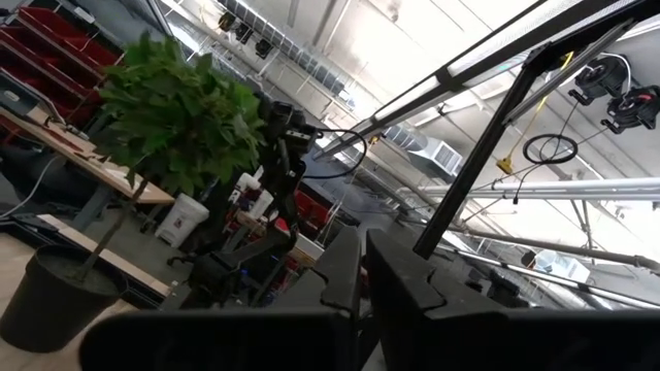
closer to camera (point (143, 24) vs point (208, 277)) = Point (208, 277).
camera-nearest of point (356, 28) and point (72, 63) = Point (356, 28).
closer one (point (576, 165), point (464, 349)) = Point (464, 349).
